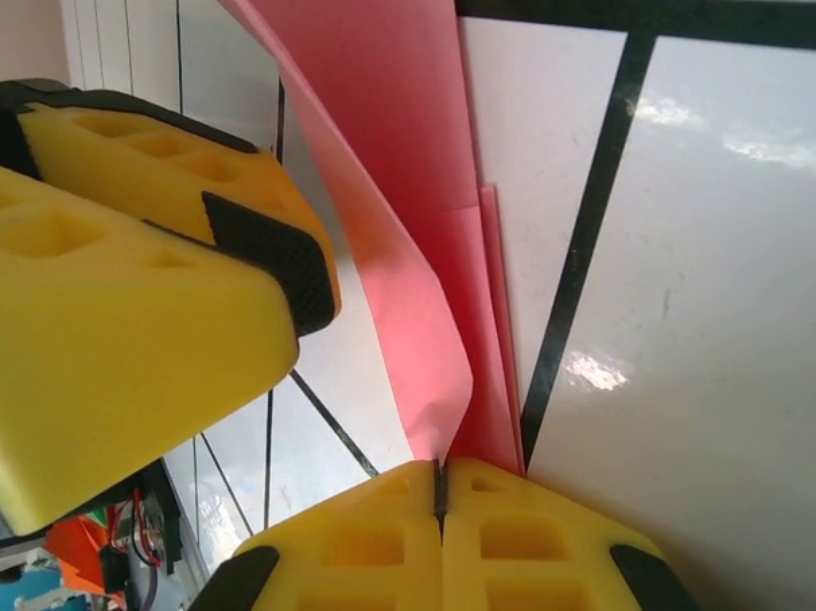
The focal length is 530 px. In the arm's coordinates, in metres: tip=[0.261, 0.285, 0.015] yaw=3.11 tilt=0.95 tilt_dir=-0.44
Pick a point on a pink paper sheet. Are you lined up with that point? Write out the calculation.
Pink paper sheet: at (360, 38)
Spot straight below the gripper: (470, 478)
Offset right in the picture ≈ -0.013 m
Offset up in the picture ≈ 0.078 m
Picture right, in the arm's axes = (cos(yaw), sin(yaw)) = (cos(3.11), sin(3.11)) = (-1.000, 0.032)
Picture up, in the arm's axes = (-sin(yaw), cos(yaw)) = (-0.032, -1.000)
Move = offset right × picture right + offset up × picture up = -0.013 × (-1.000, 0.032) + 0.078 × (-0.032, -1.000) = (0.011, -0.078) m
New position = tip + move = (0.261, 0.285) + (0.011, -0.078) = (0.272, 0.207) m
Distance to move = √(0.011² + (-0.078)²) = 0.079 m
Lined up (within 0.02 m)? 0.079 ≥ 0.02, so no
